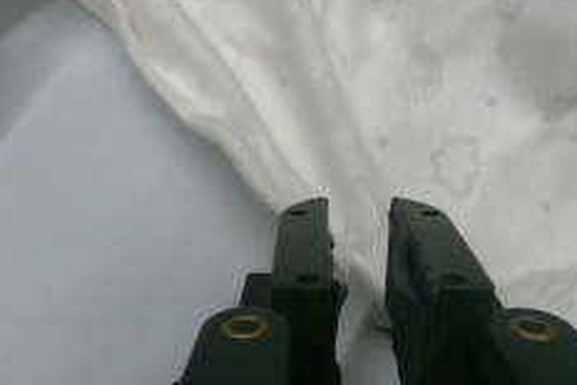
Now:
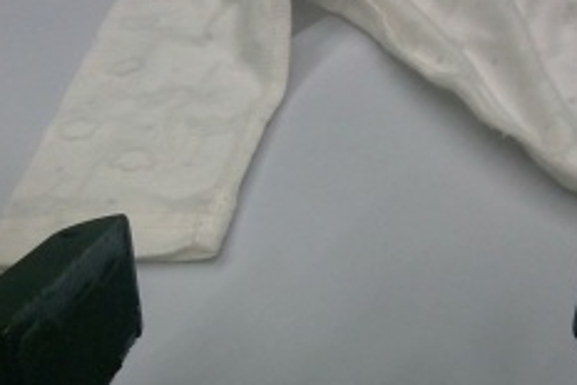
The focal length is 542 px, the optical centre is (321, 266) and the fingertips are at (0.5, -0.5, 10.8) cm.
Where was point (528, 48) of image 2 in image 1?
[322, 69]
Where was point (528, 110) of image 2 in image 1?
[323, 168]
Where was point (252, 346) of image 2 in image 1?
out of view
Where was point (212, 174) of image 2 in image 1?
out of view
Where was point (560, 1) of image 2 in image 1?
out of view
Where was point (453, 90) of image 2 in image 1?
[219, 146]
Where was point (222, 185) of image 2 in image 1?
out of view
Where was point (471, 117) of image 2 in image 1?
[242, 186]
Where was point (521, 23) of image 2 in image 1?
[313, 24]
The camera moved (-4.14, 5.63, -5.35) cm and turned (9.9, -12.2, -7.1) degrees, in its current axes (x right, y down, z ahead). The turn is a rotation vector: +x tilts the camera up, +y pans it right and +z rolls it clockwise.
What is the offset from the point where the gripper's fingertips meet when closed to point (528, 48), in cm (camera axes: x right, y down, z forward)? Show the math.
Match in image 1: (322, 69)
Lens distortion: small
Corrected for the turn = (322, 69) rotated by (-9.9, 12.2, 7.1) degrees = (455, 175)
Disparity in y = 175 - 48 = 127 px
Pixels from centre = 175 - 266 = -91 px
Depth = (focal length * move down - pixels from centre * move ahead) / disparity = (542 * 5.63 - (-91) * (-5.35)) / 127 = (3051.46 - 486.85) / 127 = 2564.61 / 127 = 20.2 cm
Right of the camera = (x - centre x) * depth / focal length = (528 - 321) * 20.2 / 542 = 7.7 cm
Down from the camera = (y - centre y) * depth / focal length = (48 - 266) * 20.2 / 542 = -8.1 cm
From the fingertips = (right, down, depth) - fingertips = (7.7, -8.1, 20.2) - (0.5, -0.5, 10.8) = (7.2, -7.6, 9.4) cm
Between the fingers? no
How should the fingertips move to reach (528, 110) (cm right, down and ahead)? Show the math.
Match in image 1: (323, 168)
Lens distortion: small
Corrected for the turn = (323, 168) rotated by (-9.9, 12.2, 7.1) degrees = (446, 270)
Disparity in y = 270 - 110 = 160 px
Pixels from centre = 270 - 266 = 4 px
Depth = (focal length * move down - pixels from centre * move ahead) / disparity = (542 * 5.63 - 4 * (-5.35)) / 160 = (3051.46 - (-21.4)) / 160 = 3072.86 / 160 = 19.2 cm
Right of the camera = (x - centre x) * depth / focal length = (528 - 321) * 19.2 / 542 = 7.3 cm
Down from the camera = (y - centre y) * depth / focal length = (110 - 266) * 19.2 / 542 = -5.5 cm
From the fingertips = (right, down, depth) - fingertips = (7.3, -5.5, 19.2) - (0.5, -0.5, 10.8) = (6.8, -5.0, 8.4) cm
Between the fingers? no
